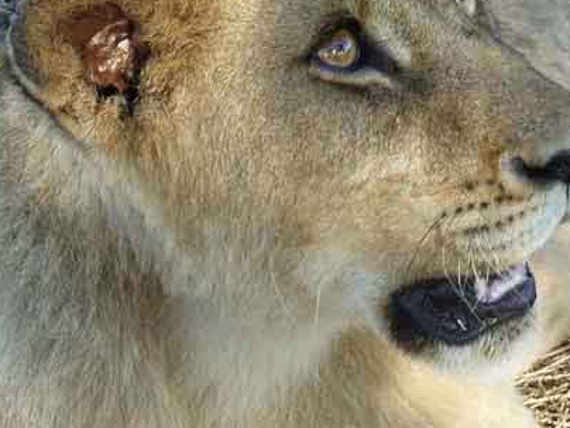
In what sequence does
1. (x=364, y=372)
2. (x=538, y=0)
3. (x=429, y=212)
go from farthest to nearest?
(x=538, y=0)
(x=364, y=372)
(x=429, y=212)

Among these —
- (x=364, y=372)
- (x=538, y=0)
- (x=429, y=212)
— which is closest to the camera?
(x=429, y=212)

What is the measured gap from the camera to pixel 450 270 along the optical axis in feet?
8.26

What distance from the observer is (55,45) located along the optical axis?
7.49 ft

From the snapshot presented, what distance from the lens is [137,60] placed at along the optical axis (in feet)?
7.94

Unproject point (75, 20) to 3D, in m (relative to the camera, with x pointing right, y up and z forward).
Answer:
(-0.33, 0.30, 2.28)

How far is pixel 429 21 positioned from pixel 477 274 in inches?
17.8

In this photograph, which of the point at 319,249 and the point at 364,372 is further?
the point at 364,372

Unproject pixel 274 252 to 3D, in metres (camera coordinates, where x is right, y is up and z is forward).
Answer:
(-0.02, -0.07, 2.56)

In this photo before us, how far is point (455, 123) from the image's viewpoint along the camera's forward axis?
2.44 meters

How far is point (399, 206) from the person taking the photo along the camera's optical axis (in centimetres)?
247

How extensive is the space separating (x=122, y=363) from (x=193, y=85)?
585 millimetres

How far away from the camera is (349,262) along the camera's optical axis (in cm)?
255

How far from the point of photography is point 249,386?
2.86m

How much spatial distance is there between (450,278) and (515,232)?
158 millimetres

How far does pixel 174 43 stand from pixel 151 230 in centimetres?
36

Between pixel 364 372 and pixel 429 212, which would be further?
pixel 364 372

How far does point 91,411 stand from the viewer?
276 cm

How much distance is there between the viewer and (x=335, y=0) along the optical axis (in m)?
2.48

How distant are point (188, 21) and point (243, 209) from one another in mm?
340

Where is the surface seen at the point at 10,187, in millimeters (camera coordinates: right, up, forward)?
(-506, 49, 2716)

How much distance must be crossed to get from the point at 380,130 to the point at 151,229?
453mm
